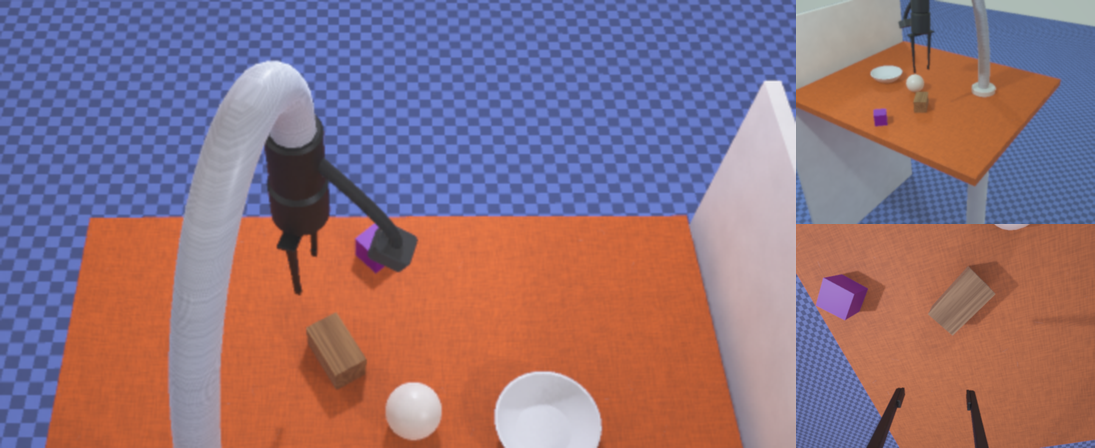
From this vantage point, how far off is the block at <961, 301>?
About 9.2 inches.
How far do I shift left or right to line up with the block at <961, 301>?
Probably 0.9 inches to the right.
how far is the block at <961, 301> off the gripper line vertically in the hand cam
Moving 1.7 inches up aligns it.
